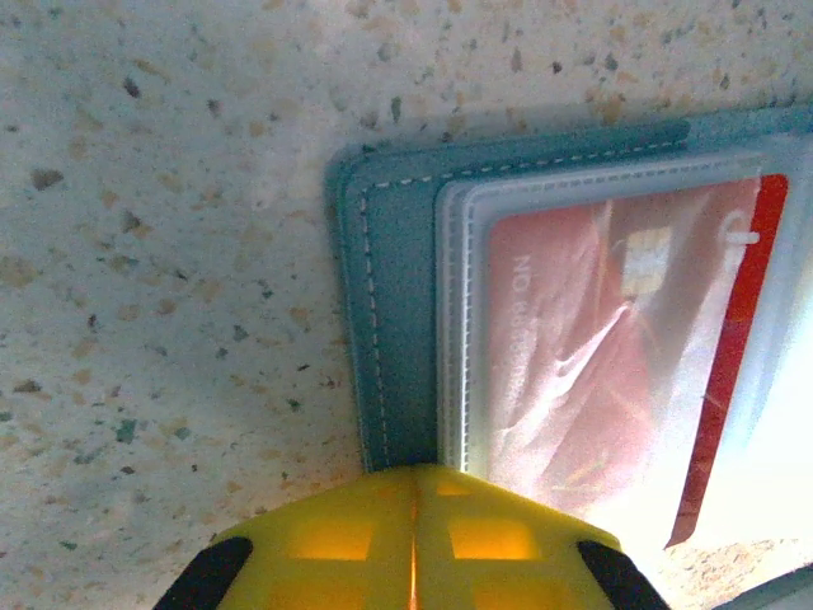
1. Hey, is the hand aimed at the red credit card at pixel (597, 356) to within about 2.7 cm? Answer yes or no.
no
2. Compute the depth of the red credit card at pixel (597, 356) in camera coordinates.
8.1 cm
